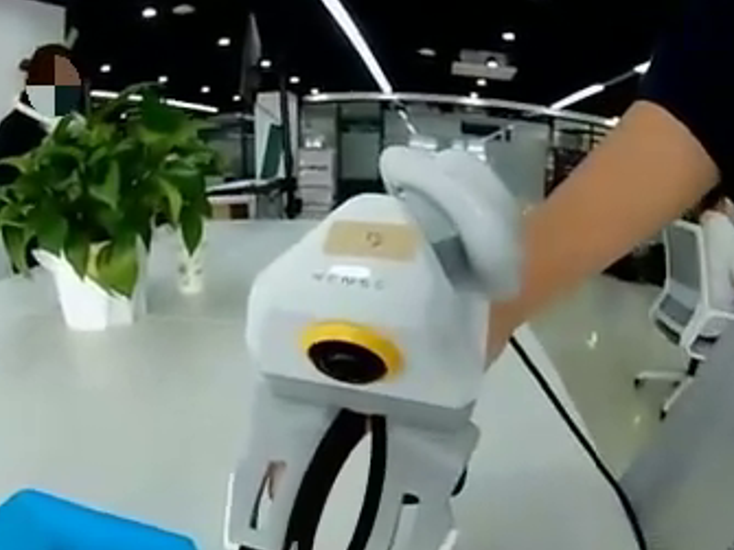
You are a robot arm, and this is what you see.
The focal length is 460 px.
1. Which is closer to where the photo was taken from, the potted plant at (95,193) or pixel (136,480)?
Pixel (136,480)
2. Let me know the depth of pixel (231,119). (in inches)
200.9 in
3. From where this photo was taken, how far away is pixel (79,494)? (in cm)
25.1 cm
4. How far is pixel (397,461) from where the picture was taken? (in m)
0.149 m
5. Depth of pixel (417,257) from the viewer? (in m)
0.120 m
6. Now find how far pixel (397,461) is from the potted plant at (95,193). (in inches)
17.7 in
